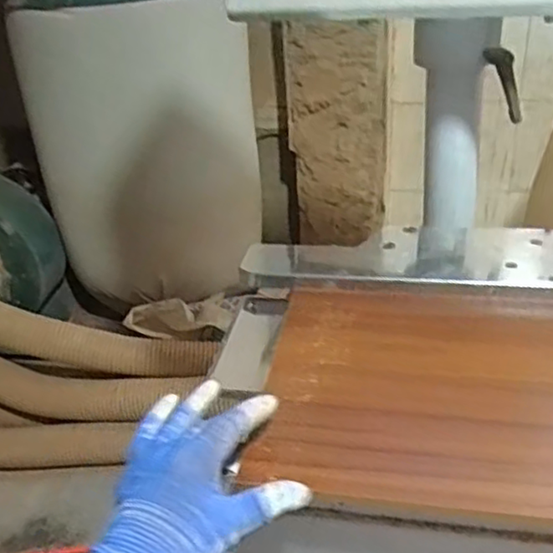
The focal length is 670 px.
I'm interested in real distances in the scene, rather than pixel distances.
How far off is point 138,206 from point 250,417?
56.90 inches

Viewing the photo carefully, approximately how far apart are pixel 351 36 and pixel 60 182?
0.91 m

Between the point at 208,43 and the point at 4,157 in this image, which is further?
the point at 4,157

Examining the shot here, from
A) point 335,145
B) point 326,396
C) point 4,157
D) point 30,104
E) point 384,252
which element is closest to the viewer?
point 326,396

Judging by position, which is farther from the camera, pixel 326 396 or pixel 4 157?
pixel 4 157

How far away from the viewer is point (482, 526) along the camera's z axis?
0.44m

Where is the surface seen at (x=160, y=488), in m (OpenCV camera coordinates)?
(-0.071, 0.129, 0.405)

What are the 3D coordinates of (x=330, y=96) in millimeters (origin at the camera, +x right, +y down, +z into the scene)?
(160, -529, 1981)

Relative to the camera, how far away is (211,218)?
191.5cm

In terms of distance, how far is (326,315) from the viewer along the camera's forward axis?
0.59m

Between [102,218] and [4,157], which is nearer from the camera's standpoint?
[102,218]

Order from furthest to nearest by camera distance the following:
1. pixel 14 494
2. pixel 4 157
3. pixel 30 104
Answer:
pixel 4 157
pixel 30 104
pixel 14 494

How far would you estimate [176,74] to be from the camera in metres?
1.67

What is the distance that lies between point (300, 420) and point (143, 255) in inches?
57.41

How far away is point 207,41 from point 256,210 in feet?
1.73

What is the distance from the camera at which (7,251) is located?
1.82 meters

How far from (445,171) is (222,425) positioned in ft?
1.49

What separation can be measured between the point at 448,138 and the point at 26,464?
1.38 metres

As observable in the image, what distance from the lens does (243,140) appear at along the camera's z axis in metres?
1.93

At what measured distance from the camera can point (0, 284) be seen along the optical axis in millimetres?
1827

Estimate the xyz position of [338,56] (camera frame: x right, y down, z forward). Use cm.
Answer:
(17.6, -62.7, 192.0)

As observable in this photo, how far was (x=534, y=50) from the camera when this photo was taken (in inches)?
83.93

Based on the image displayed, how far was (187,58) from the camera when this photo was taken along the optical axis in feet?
5.57
